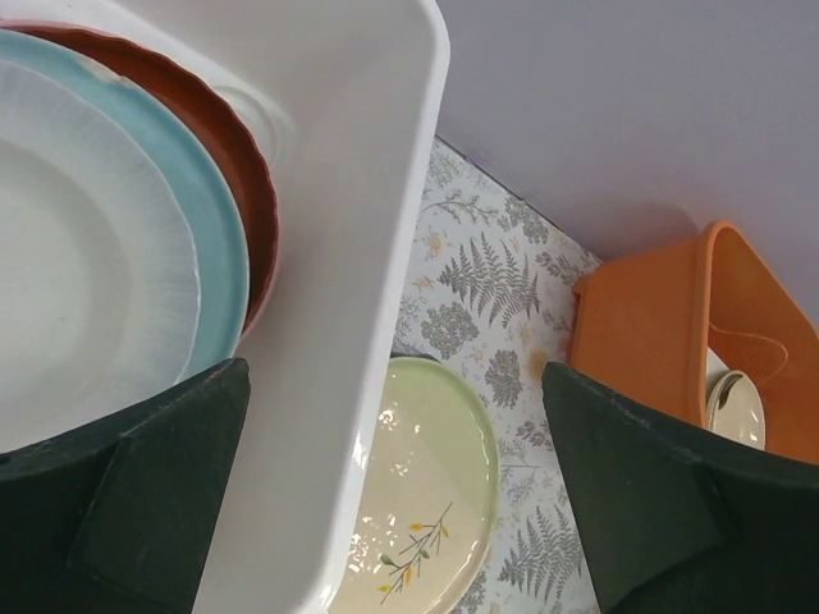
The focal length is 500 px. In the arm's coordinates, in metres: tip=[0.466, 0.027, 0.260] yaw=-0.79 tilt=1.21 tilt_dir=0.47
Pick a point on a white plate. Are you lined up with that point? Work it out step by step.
White plate: pixel (100, 275)
Going straight down, the gripper lands at: (173, 399)
Gap right in the picture: about -0.062 m
Gap up in the picture: about 0.051 m
Picture right, in the arm's axes = (cos(yaw), sin(yaw)) = (cos(-0.79), sin(-0.79)) = (0.704, -0.710)
Picture up, in the arm's axes = (-sin(yaw), cos(yaw)) = (0.710, 0.704)
Move = gap right * picture right + gap up * picture up = -0.062 * (0.704, -0.710) + 0.051 * (0.710, 0.704) = (-0.007, 0.080) m
Goal = tip + move = (0.466, 0.027) + (-0.007, 0.080) = (0.459, 0.107) m
Length of the move = sqrt((-0.007)^2 + 0.080^2) = 0.080 m
Lined up (within 0.02 m)? 0.080 >= 0.02, so no
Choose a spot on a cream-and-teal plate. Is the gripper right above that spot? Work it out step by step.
Cream-and-teal plate: pixel (428, 512)
Going straight down, the gripper lands at: (173, 399)
Gap right in the picture: about 0.187 m
Gap up in the picture: about -0.083 m
Picture right, in the arm's axes = (cos(yaw), sin(yaw)) = (cos(-0.79), sin(-0.79)) = (0.704, -0.710)
Picture up, in the arm's axes = (-sin(yaw), cos(yaw)) = (0.710, 0.704)
Move = gap right * picture right + gap up * picture up = 0.187 * (0.704, -0.710) + (-0.083) * (0.710, 0.704) = (0.073, -0.191) m
Goal = tip + move = (0.466, 0.027) + (0.073, -0.191) = (0.539, -0.164) m
Length of the move = sqrt(0.073^2 + (-0.191)^2) = 0.204 m
Lined up (within 0.02 m)? 0.204 >= 0.02, so no
